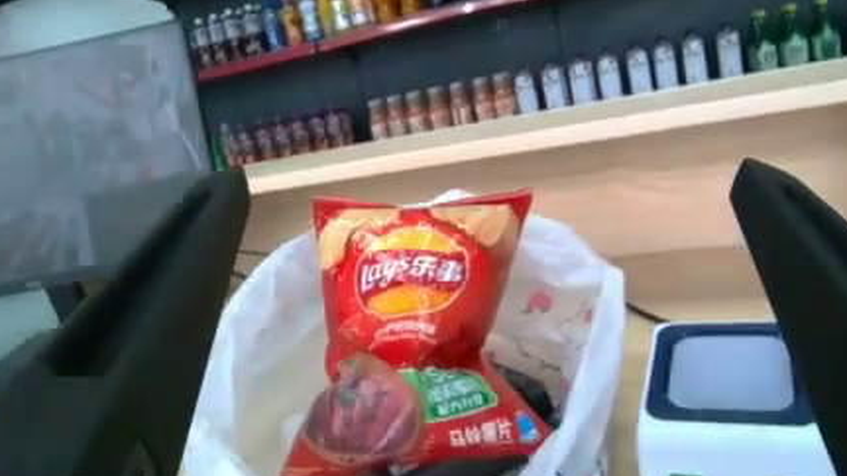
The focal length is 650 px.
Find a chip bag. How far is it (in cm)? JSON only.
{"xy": [417, 406], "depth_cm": 34.9}
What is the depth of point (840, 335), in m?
0.091
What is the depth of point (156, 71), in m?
0.729
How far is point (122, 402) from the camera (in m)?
0.074
